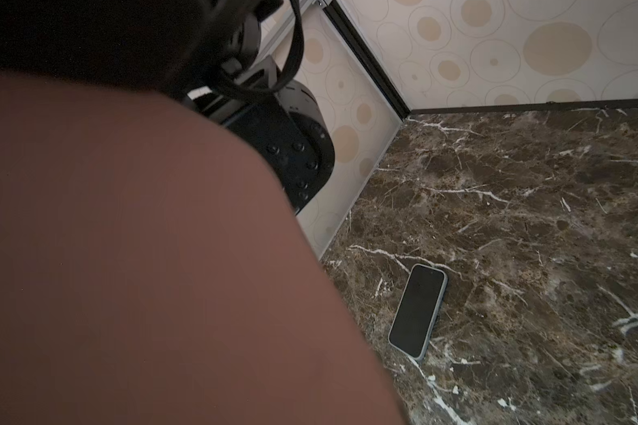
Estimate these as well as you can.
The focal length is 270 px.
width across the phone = 71 mm
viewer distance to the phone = 509 mm
